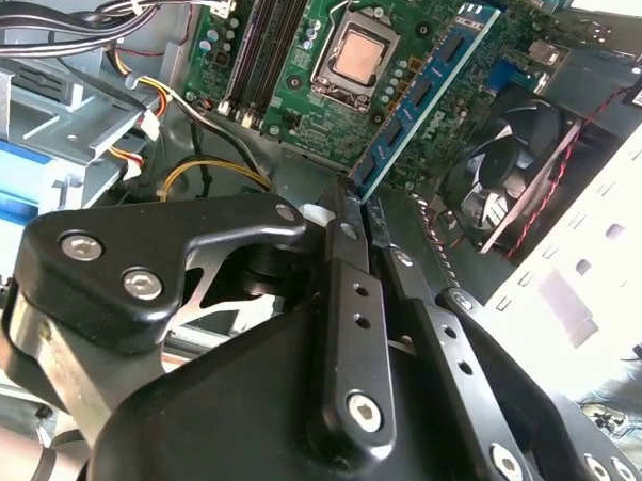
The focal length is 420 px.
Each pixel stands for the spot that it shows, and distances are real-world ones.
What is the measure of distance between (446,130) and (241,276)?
0.297 meters

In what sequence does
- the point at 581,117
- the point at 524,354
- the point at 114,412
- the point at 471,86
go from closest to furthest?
the point at 114,412, the point at 524,354, the point at 581,117, the point at 471,86

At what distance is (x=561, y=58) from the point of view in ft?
0.967

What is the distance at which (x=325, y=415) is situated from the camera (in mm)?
63

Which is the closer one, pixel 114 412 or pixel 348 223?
pixel 114 412

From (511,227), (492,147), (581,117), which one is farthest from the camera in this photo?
(492,147)

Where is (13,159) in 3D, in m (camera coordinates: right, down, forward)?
(-0.150, -0.040, 0.202)

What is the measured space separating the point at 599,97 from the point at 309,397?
0.271 meters

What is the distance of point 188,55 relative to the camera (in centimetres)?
32.8

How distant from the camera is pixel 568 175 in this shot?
22.7cm

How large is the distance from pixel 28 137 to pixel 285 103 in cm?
18.8

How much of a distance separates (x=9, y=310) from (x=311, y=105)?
29.7 centimetres

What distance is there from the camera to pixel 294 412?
0.225ft

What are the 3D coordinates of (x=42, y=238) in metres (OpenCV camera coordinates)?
(-0.048, 0.000, 0.072)

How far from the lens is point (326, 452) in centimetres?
6.3

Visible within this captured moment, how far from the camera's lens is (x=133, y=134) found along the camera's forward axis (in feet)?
1.174

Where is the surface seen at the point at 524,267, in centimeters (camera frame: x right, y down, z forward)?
(11.9, 1.6, 24.7)

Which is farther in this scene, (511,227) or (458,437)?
(511,227)

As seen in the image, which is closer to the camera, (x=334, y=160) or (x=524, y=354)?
(x=524, y=354)

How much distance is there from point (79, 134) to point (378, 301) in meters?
0.216

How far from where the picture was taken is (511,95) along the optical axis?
0.931 feet

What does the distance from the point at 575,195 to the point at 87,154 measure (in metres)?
0.262

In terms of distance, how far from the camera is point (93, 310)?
0.069m
